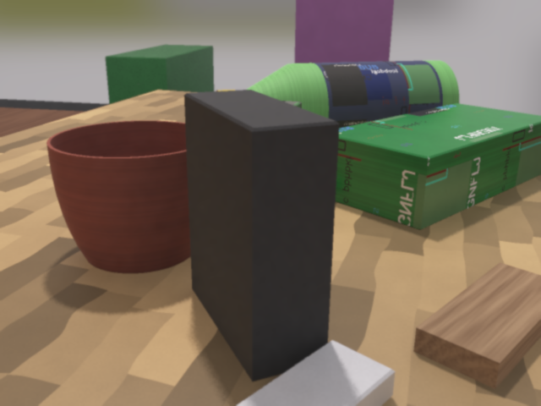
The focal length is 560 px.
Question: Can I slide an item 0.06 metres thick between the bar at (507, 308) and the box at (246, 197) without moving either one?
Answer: No

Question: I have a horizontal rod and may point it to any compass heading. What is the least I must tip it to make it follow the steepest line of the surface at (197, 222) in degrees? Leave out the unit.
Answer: 90

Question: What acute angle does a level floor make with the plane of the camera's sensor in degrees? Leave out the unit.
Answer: 70

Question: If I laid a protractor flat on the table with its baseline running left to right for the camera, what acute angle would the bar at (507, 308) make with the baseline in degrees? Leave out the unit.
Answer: 47

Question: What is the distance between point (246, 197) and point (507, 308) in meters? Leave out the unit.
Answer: 0.11

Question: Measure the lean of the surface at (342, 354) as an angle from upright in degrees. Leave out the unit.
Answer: 90

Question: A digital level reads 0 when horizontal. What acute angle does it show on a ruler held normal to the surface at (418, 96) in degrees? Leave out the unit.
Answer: 17

